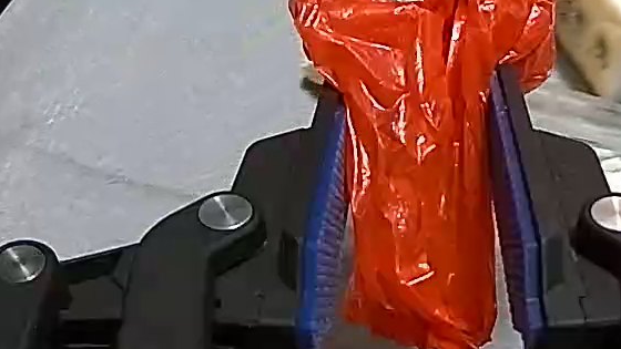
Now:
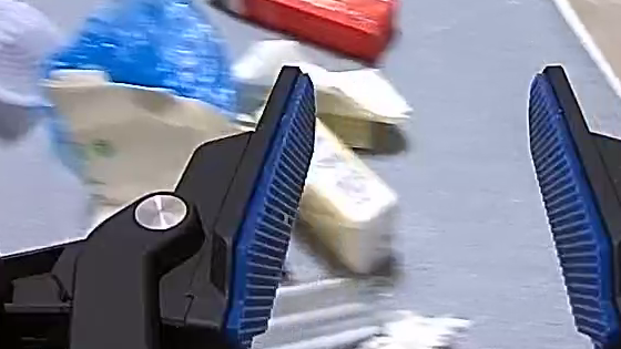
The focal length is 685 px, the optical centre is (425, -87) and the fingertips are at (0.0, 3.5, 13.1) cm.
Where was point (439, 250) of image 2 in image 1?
out of view
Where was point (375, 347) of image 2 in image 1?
[612, 168]
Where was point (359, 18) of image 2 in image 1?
out of view
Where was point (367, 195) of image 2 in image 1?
out of view
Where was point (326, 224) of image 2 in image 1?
[605, 33]
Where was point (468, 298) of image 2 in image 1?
out of view
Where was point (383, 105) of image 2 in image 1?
out of view
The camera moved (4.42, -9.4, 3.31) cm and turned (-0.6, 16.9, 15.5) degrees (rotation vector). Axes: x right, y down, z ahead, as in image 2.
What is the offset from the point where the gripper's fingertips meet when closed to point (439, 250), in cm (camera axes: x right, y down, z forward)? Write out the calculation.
In image 1: out of view, so can't triangulate
Depth ≈ 29.5 cm
Right of the camera ≈ 0.7 cm
Down from the camera ≈ 16.0 cm
Offset = (right, down, depth) - fingertips = (0.7, 16.0, 29.5) - (0.0, 3.5, 13.1) = (0.7, 12.5, 16.4) cm
Between the fingers? no
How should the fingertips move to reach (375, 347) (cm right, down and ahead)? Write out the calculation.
In image 1: (612, 168)
Lens distortion: too large to triangulate
Depth ≈ 24.8 cm
Right of the camera ≈ -2.1 cm
Down from the camera ≈ 18.5 cm
Offset = (right, down, depth) - fingertips = (-2.1, 18.5, 24.8) - (0.0, 3.5, 13.1) = (-2.1, 15.0, 11.7) cm
Between the fingers? no
